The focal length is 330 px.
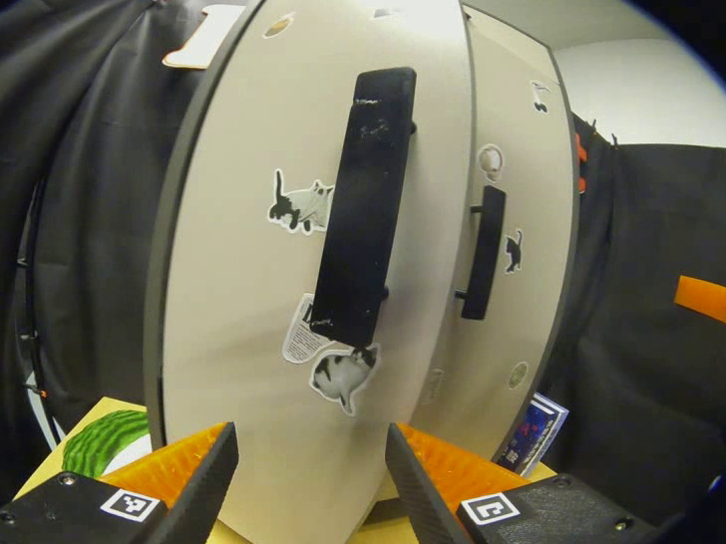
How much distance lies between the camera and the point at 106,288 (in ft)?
1.675

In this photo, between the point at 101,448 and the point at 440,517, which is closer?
the point at 440,517

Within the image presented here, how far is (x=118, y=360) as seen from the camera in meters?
0.539

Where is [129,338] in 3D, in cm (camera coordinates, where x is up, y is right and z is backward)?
(-16.0, -50.7, -54.7)

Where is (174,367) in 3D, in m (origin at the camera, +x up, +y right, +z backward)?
(-0.100, -0.174, -0.247)

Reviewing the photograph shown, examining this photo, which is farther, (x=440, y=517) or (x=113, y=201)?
(x=113, y=201)

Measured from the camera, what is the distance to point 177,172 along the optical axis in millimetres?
244

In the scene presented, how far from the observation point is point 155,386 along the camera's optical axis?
0.257 metres

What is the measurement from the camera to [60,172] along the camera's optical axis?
380 mm

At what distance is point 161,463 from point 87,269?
639 millimetres

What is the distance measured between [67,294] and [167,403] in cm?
44.0

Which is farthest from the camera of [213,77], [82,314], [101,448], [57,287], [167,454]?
[82,314]

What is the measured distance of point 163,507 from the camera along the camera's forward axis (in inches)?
1.95

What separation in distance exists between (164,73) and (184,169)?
0.566 meters

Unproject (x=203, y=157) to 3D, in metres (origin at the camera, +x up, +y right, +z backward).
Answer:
(0.116, -0.134, -0.237)

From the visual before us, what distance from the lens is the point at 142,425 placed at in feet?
1.184

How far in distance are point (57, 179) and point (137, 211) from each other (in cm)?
20.5

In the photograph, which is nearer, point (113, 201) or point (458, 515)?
point (458, 515)

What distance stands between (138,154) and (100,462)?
661mm

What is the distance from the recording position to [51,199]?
1.230 ft

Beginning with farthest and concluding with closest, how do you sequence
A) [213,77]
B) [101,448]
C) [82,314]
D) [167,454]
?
[82,314] → [101,448] → [213,77] → [167,454]

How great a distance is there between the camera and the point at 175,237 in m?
0.248

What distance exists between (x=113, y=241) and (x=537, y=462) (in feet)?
3.280
